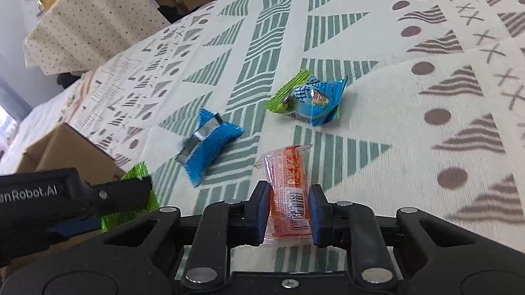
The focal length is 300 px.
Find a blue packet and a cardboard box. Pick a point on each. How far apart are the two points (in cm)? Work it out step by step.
Blue packet: at (200, 149), depth: about 23.0 cm
Cardboard box: at (64, 147), depth: about 20.9 cm
Difference across the image: about 12.8 cm
Depth difference = 23.0 - 20.9 = 2.1 cm
Total distance = sqrt(difference across the image^2 + depth difference^2) = sqrt(12.8^2 + 2.1^2) = 13.0 cm
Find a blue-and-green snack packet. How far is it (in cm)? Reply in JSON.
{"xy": [309, 100], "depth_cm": 20.9}
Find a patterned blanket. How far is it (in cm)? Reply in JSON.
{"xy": [463, 27], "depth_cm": 20.8}
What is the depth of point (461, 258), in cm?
5.6
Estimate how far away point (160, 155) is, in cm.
28.3
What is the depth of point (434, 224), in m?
0.078
